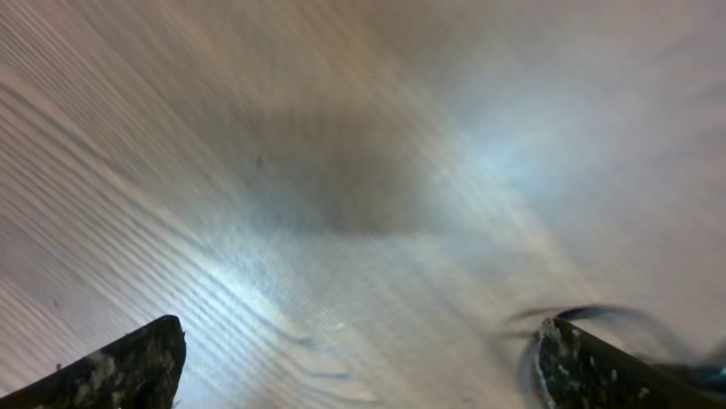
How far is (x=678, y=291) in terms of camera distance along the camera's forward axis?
0.236 meters

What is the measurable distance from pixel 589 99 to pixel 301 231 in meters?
0.188

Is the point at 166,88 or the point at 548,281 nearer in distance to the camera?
the point at 166,88

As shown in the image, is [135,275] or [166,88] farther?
[135,275]

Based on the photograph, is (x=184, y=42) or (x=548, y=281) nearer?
(x=184, y=42)

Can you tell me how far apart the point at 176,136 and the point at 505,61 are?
0.199 m

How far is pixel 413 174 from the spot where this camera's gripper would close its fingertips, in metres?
0.143

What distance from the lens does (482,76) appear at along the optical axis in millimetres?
209

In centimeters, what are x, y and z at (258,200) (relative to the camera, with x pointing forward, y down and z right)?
(23.2, -0.3, -6.7)

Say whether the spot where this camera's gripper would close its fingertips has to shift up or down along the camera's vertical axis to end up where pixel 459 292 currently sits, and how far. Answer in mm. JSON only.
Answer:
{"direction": "down", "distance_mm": 23}

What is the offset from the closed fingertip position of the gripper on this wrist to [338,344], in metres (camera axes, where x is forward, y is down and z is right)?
(0.159, 0.063, -0.017)

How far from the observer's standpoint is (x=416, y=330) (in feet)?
0.819

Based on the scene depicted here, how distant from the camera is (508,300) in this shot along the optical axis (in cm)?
24.2

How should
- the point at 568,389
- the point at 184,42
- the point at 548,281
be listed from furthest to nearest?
the point at 548,281 > the point at 184,42 > the point at 568,389

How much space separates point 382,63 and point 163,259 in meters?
0.189

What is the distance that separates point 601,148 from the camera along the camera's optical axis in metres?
0.217

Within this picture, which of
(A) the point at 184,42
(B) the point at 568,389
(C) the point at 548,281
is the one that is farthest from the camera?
(C) the point at 548,281

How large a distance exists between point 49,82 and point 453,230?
0.261 m

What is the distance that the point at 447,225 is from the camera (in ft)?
0.759

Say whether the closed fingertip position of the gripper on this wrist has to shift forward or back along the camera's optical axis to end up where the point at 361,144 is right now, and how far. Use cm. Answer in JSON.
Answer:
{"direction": "forward", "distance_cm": 12.6}

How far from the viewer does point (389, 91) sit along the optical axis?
0.213m

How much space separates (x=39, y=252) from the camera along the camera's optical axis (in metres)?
0.246

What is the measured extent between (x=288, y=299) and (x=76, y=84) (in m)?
0.184

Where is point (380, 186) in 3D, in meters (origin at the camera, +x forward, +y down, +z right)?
(0.227, -0.011, 0.010)

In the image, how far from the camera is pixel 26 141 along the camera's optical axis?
228 mm

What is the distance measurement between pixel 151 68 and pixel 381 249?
0.175m

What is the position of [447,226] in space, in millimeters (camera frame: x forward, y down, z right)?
(232, 13, 52)
